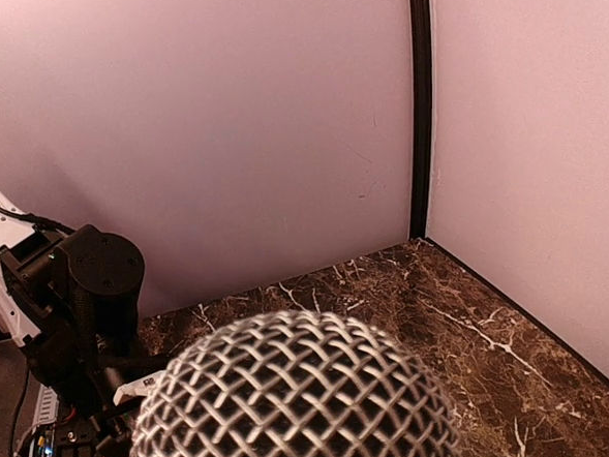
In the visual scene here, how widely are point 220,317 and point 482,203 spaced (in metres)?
0.540

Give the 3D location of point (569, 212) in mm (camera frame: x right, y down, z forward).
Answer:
(409, -24, 442)

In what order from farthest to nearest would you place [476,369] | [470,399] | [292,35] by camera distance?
[292,35] → [476,369] → [470,399]

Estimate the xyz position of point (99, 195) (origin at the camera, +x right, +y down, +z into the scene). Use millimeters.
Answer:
(-358, -57, 548)

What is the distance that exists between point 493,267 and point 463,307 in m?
0.128

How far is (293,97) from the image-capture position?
61.0 centimetres

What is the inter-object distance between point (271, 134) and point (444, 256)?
437mm

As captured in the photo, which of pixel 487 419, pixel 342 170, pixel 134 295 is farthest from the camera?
pixel 342 170

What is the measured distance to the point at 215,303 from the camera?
2.127 ft

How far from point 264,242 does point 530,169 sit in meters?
0.519

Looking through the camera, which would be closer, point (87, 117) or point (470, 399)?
point (470, 399)

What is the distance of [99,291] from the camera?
0.659 ft

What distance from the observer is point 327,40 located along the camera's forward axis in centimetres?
58.6

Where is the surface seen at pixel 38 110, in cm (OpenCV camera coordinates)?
(-43.4, -19.4, 44.4)

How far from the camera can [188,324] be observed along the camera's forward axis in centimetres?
59.9

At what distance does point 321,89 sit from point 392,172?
0.254 metres

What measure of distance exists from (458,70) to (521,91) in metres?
0.154

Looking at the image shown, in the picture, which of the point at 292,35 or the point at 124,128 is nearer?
the point at 124,128

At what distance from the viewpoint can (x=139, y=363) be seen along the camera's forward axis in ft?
0.801

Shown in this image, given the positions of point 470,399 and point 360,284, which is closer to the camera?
point 470,399

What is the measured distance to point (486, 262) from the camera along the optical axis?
65.2 cm

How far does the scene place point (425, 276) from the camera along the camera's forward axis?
0.670 meters

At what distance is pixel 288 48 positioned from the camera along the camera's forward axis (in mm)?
567
